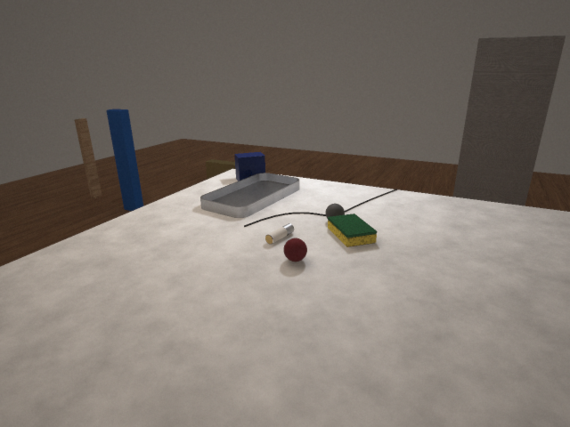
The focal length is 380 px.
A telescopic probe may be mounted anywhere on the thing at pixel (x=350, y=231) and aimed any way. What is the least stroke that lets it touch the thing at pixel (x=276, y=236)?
0.078 metres
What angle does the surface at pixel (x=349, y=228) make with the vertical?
90 degrees
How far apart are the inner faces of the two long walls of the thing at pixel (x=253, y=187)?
0.138 metres
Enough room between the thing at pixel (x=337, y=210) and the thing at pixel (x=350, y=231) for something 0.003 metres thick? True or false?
True
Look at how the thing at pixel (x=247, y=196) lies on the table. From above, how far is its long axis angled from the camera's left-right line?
57 degrees
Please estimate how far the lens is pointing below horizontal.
22 degrees
